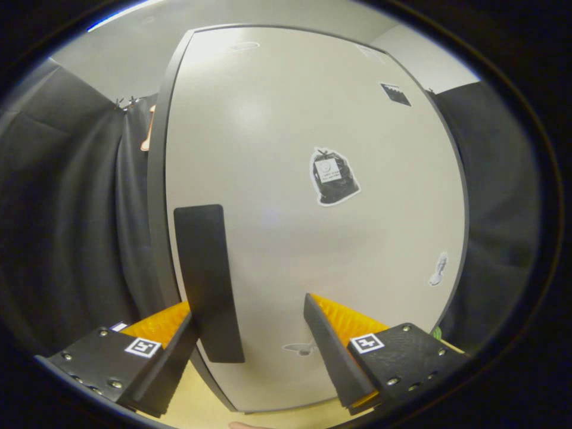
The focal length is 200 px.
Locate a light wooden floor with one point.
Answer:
(204, 408)

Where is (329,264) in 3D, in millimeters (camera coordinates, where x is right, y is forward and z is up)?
(35, 146, -44)

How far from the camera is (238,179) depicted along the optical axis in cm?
13.3

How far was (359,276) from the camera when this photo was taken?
0.496ft

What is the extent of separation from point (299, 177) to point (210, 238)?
0.265 feet

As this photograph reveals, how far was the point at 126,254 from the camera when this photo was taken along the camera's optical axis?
51.5 cm

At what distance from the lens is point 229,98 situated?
0.132 metres

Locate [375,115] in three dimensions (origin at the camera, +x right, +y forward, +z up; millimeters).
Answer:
(94, 159, 113)

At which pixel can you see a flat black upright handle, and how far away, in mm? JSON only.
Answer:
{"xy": [207, 280], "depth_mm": 100}

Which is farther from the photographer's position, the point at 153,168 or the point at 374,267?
the point at 374,267

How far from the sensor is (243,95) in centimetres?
13.4

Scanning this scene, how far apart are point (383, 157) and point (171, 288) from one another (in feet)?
0.726

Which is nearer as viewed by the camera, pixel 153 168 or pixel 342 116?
pixel 153 168

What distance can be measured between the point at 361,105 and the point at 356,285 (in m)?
0.193

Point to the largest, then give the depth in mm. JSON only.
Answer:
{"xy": [334, 177], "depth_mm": 147}

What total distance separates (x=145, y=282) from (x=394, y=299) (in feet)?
2.384

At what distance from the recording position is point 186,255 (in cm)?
9.7

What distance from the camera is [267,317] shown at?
13.7 cm

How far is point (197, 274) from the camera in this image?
0.324ft

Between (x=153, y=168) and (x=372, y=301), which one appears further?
(x=372, y=301)

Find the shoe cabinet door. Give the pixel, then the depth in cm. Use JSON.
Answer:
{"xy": [300, 238], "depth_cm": 14.1}
